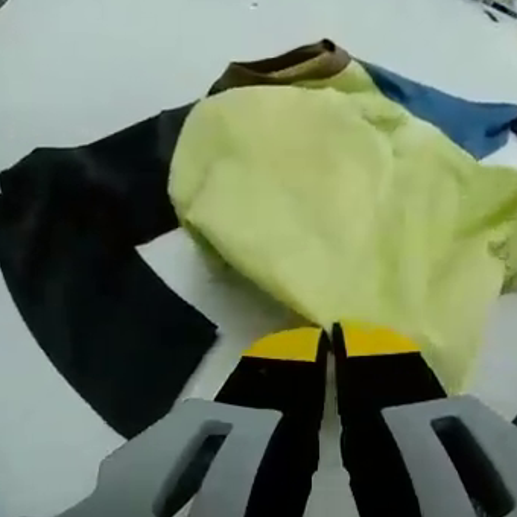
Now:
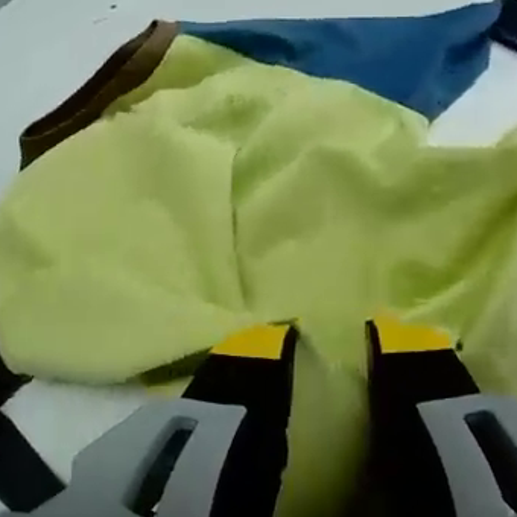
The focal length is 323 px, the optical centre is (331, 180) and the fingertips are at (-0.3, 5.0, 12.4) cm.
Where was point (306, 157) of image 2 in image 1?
[426, 155]
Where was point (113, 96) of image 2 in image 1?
[303, 77]
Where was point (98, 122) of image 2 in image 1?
[291, 87]
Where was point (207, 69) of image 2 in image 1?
[360, 87]
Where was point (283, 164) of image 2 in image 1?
[410, 155]
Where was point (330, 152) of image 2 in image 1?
[437, 157]
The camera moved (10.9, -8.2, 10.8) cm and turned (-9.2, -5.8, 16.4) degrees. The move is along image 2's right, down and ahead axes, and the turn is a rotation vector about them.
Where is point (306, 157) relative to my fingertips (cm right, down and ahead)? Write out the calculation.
Match in image 1: (426, 155)
Lens distortion: small
Without the rotation = (426, 155) rotated by (9.2, 5.8, -16.4) degrees = (447, 68)
Parallax in x = 447 - 306 = 141 px
Pixels from centre = 447 - 331 = 116 px
Depth = (focal length · move right - pixels from centre · move ahead) / parallax = (323 · 10.9 - 116 · 10.8) / 141 = (3520.7 - 1252.8) / 141 = 2267.9 / 141 = 16.1 cm
Right of the camera = (x - centre x) · depth / focal length = (306 - 331) · 16.1 / 323 = -1.2 cm
Down from the camera = (y - centre y) · depth / focal length = (157 - 180) · 16.1 / 323 = -1.1 cm
Offset = (right, down, depth) - fingertips = (-1.2, -1.1, 16.1) - (-0.3, 5.0, 12.4) = (-0.9, -6.1, 3.7) cm
Is that point where the fingertips would close? no
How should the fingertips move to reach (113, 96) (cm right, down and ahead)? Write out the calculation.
Match in image 1: (303, 77)
Lens distortion: too large to triangulate
Depth by eye ≈ 16.7 cm
Right of the camera ≈ -13.9 cm
Down from the camera ≈ -5.4 cm
Offset = (right, down, depth) - fingertips = (-13.9, -5.4, 16.7) - (-0.3, 5.0, 12.4) = (-13.6, -10.4, 4.3) cm
Is that point where the fingertips would close? no
